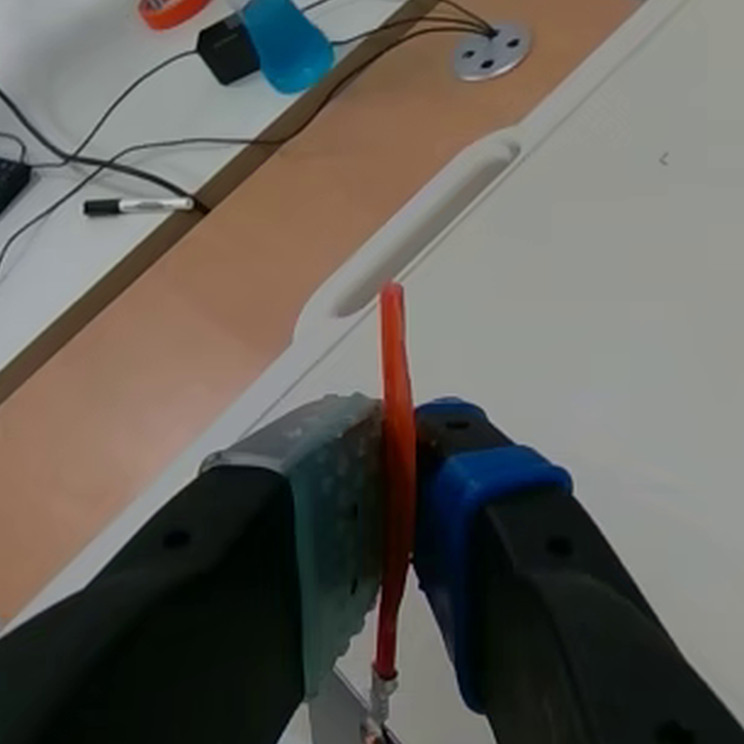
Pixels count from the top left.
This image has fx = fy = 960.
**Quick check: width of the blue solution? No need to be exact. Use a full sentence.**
The estimated width of the blue solution is 6 centimeters.

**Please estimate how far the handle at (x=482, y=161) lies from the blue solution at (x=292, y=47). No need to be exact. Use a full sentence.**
The vector from the handle at (x=482, y=161) to the blue solution at (x=292, y=47) has a length of 55 centimeters.

